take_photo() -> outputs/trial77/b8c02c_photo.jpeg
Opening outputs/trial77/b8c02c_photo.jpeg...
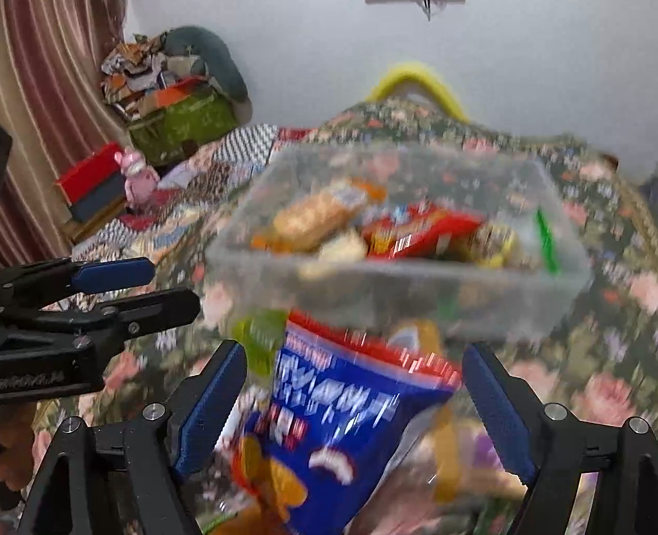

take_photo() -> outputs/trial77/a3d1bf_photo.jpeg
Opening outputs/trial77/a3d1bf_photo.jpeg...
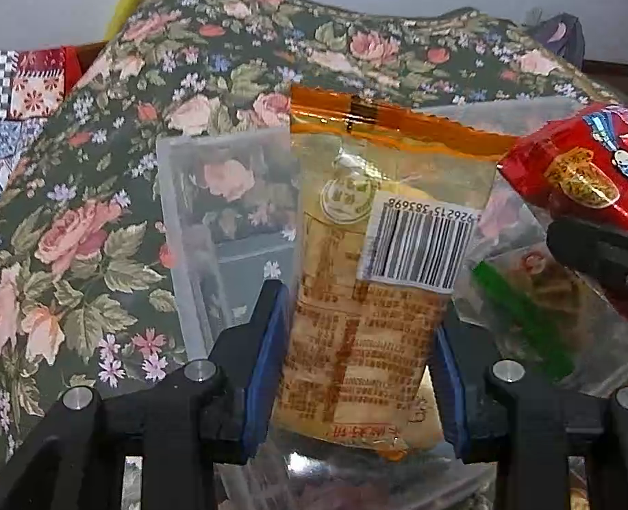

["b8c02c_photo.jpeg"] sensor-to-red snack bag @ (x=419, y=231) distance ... 20.9 cm
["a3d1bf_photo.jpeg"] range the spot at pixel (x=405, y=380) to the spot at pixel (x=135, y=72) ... 36.3 cm
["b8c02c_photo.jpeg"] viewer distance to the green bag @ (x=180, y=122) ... 130.5 cm
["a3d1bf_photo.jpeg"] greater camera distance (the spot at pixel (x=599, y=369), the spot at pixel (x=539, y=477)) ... the spot at pixel (x=599, y=369)
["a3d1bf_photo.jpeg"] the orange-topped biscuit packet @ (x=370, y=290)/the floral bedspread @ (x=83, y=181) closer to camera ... the orange-topped biscuit packet
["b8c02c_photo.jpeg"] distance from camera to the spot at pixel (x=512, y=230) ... 21.3 cm
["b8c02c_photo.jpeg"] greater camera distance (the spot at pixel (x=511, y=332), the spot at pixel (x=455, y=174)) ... the spot at pixel (x=455, y=174)
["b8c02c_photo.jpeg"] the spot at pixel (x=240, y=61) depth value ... 137.8 cm
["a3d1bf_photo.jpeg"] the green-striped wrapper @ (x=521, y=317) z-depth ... 20.1 cm
